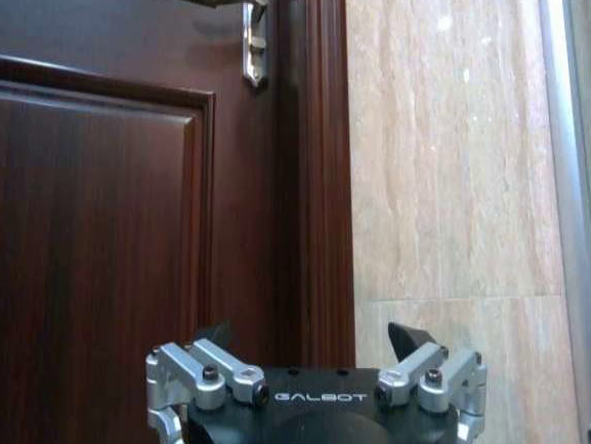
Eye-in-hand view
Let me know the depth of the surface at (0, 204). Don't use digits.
Forty-five centimetres.

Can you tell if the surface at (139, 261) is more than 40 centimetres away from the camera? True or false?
True.

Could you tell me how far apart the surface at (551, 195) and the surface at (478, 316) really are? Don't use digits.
Twenty-eight centimetres.

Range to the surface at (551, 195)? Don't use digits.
Sixty-eight centimetres.

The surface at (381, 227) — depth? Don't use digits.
Fifty-three centimetres.

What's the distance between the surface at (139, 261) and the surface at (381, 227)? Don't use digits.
Thirty-seven centimetres.

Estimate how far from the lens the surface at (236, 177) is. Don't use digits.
Fifty-six centimetres.

